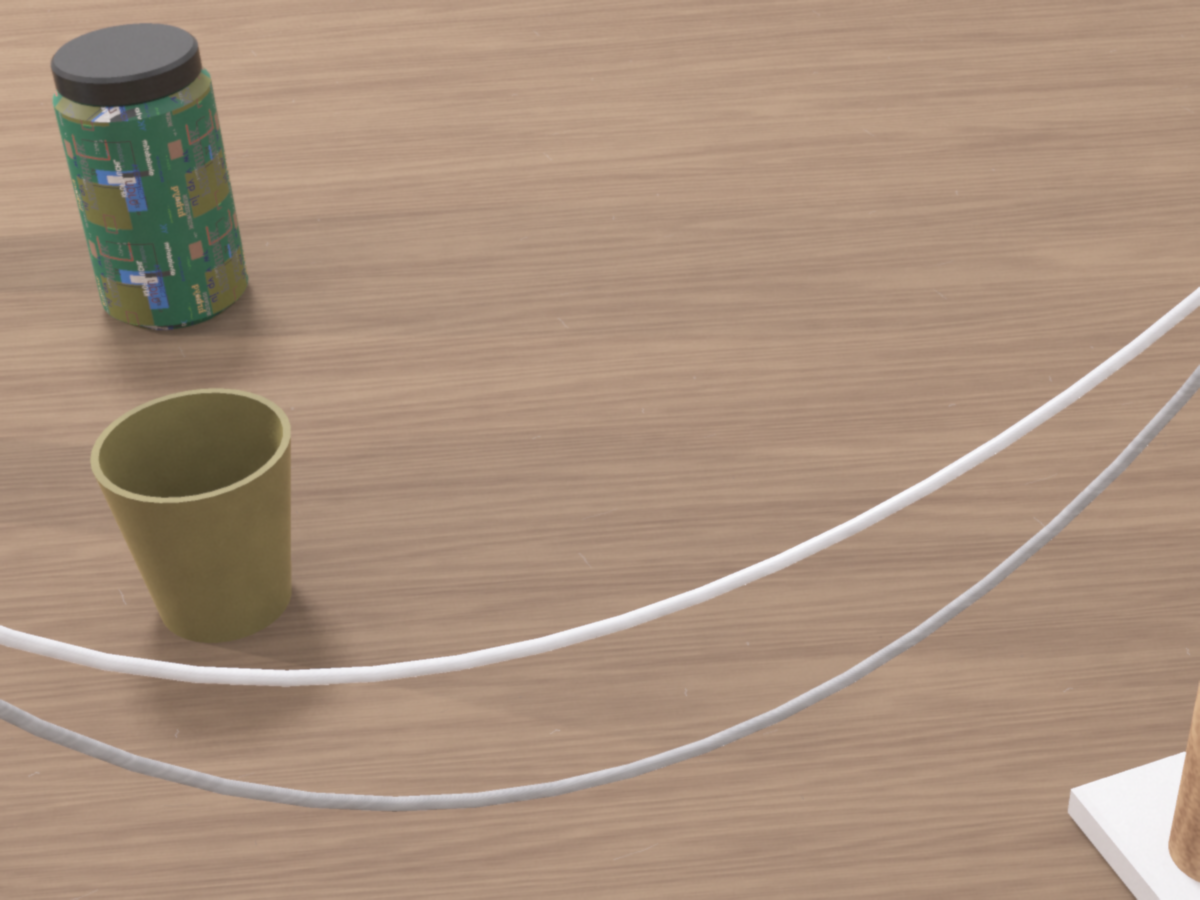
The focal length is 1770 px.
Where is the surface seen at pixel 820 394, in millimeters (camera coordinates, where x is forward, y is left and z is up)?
(826, -103, 26)

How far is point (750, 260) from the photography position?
0.933 meters

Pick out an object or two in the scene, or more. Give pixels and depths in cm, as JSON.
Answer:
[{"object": "jar", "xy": [149, 174], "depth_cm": 84.9}]

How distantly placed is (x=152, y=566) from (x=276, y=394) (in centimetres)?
18.5

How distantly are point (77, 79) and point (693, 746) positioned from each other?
20.45 inches

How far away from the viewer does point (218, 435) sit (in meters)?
0.717

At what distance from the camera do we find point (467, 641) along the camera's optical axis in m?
0.697

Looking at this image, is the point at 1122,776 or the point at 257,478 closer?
the point at 1122,776

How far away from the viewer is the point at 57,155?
1.081m

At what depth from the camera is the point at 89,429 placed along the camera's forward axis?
833mm

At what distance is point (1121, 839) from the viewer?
1.899 ft

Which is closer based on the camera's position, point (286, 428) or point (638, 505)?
point (286, 428)

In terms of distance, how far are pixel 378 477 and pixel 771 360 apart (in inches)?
7.85

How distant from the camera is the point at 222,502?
0.655 metres

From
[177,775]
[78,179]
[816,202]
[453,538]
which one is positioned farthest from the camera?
[816,202]

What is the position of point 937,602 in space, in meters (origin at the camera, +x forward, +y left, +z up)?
(0.702, -0.133, -0.060)

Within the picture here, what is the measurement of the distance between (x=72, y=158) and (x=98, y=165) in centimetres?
1.8

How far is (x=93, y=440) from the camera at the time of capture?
825 mm
